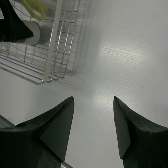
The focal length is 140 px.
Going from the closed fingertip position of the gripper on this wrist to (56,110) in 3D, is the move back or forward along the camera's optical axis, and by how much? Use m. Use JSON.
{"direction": "back", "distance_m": 0.042}

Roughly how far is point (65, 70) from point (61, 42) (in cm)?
9.0

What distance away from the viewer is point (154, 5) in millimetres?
284

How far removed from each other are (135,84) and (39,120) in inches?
10.89

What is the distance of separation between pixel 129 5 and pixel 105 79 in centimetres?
18.9

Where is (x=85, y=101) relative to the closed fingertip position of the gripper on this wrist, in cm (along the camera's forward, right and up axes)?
(25.3, -0.4, -3.3)

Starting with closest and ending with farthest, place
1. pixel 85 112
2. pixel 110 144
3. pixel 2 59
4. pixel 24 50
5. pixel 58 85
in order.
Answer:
pixel 110 144, pixel 85 112, pixel 58 85, pixel 24 50, pixel 2 59

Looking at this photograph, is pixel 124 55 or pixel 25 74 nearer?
pixel 124 55

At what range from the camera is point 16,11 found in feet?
1.848

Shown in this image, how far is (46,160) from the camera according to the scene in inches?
3.09

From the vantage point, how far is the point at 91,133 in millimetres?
399

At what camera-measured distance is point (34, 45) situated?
1.589ft

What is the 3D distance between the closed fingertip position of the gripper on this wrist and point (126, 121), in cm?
7.1

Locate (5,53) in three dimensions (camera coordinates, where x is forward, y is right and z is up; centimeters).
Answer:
(62.1, -33.4, 13.3)

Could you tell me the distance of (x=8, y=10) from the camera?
0.322 metres

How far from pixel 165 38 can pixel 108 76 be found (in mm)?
158

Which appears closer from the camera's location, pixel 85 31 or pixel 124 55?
pixel 124 55

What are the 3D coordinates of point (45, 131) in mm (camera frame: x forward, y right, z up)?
(75, -20, -25)

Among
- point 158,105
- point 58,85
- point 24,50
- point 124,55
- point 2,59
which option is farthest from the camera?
point 2,59

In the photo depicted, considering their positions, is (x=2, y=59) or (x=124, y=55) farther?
(x=2, y=59)

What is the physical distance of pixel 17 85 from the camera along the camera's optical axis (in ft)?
1.936

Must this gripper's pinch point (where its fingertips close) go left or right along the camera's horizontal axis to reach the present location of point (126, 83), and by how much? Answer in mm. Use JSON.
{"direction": "right", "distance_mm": 96}

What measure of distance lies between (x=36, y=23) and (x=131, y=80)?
336 mm

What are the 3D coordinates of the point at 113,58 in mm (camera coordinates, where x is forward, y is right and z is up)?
(346, 77, 64)

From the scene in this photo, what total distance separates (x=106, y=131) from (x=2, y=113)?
531mm

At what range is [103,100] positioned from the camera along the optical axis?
1.213ft

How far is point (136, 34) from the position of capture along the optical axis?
31.0cm
